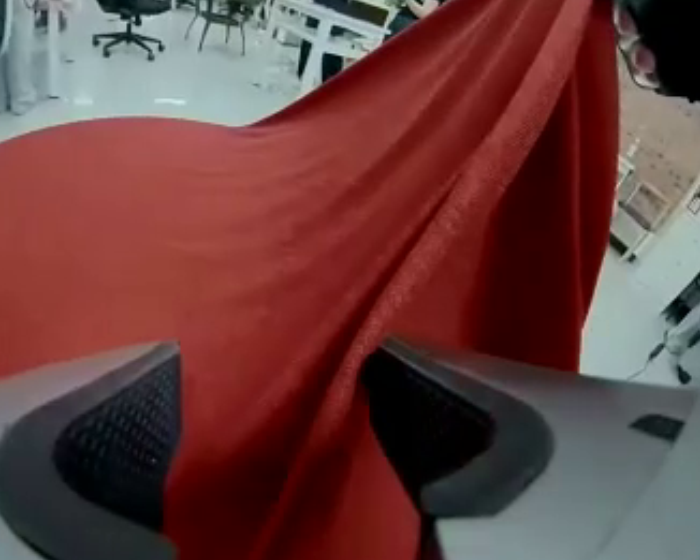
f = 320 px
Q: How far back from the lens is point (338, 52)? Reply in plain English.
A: 1.71 m.
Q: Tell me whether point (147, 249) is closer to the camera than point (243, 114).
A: yes
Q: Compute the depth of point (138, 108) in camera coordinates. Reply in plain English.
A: The camera is 1.33 m from point (138, 108).
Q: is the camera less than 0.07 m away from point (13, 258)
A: no
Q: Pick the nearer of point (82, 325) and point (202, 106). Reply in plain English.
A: Point (82, 325), by the look of it.
